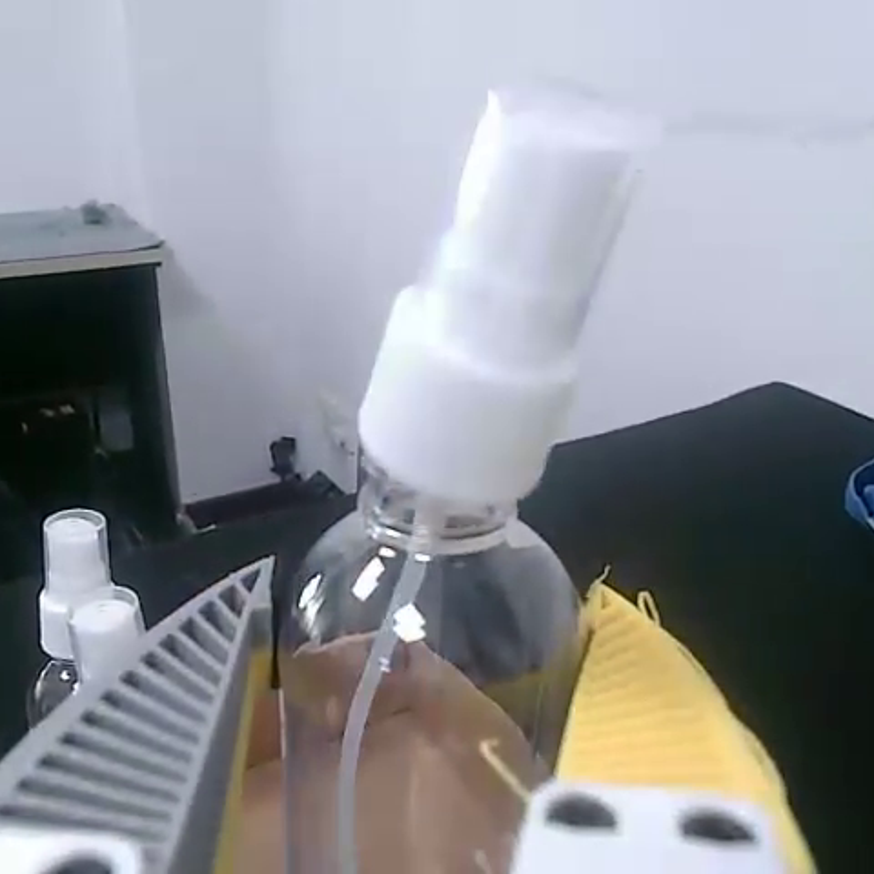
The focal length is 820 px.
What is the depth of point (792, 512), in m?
0.523
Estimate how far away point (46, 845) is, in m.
0.071
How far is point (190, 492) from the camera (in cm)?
169.7
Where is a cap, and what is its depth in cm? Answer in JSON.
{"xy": [75, 532], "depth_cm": 23.2}
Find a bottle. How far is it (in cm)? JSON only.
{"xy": [434, 638], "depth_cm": 10.4}
